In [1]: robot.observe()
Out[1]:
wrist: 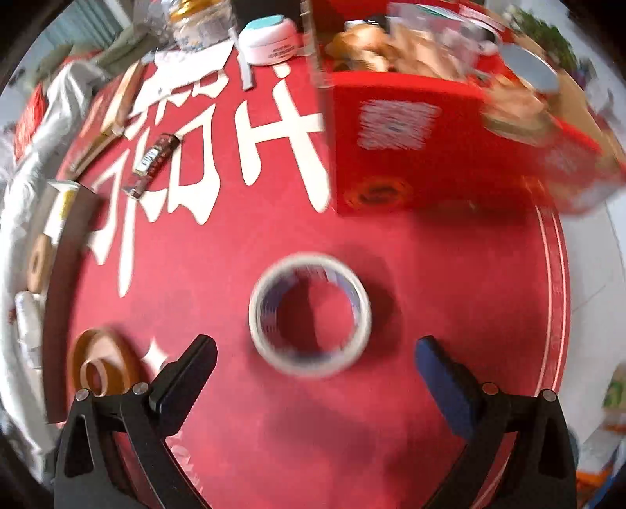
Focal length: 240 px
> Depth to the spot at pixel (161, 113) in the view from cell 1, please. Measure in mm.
192 mm
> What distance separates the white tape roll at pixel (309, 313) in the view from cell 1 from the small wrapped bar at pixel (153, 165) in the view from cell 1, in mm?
181 mm
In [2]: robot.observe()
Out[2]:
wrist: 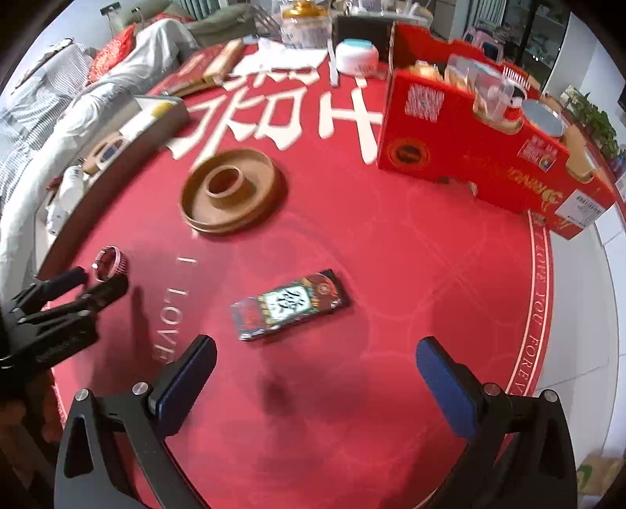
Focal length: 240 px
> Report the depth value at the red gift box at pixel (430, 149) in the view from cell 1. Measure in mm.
76 mm
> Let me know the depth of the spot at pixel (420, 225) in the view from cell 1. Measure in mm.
134 mm
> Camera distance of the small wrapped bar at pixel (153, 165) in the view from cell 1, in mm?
160 mm
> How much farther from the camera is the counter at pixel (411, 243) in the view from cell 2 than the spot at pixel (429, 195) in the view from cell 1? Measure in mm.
47 mm
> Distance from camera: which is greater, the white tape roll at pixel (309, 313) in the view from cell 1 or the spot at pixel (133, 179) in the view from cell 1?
The spot at pixel (133, 179) in the view from cell 1
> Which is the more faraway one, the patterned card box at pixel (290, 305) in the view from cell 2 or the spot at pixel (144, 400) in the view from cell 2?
The patterned card box at pixel (290, 305) in the view from cell 2
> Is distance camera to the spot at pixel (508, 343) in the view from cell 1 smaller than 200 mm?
Yep
